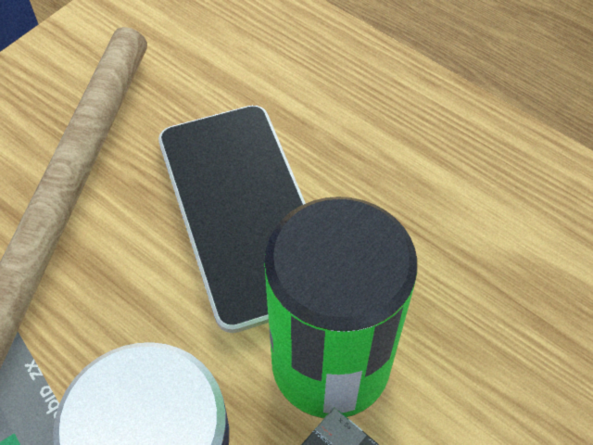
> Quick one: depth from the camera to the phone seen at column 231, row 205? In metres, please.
About 0.484 meters
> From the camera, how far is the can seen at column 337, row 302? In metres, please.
About 0.322 meters
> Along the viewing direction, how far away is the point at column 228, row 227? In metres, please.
About 0.475 meters
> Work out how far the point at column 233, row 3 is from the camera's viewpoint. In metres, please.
About 0.591 meters
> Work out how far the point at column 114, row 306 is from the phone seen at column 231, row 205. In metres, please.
About 0.093 meters
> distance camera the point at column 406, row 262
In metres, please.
About 0.332 meters
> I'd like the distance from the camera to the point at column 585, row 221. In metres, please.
About 0.487 meters
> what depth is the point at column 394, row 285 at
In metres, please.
About 0.326 meters
